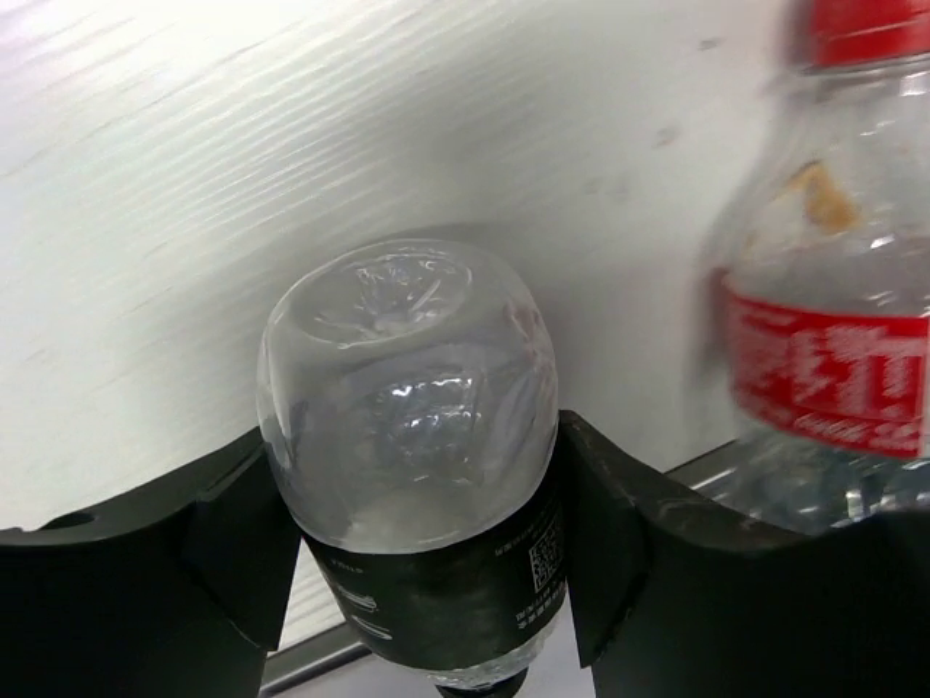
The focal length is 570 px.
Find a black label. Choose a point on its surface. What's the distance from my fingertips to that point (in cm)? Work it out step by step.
Where the fingertips would meet: pixel (433, 419), depth ~ 14.9 cm
Black label: pixel (443, 610), depth ~ 11.1 cm
Ahead = object depth - fingertip depth = 11.1 - 14.9 = -3.8 cm
Right of the fingertips ~ 0.3 cm
Down from the fingertips ~ 3.3 cm
Straight-line distance = sqrt(ahead**2 + right**2 + down**2) = sqrt((-3.8)**2 + 0.3**2 + 3.3**2) = 5.0 cm
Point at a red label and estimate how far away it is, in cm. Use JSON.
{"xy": [831, 378], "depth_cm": 11.9}
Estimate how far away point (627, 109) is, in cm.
13.0
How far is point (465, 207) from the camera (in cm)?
13.6
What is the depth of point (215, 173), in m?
0.123
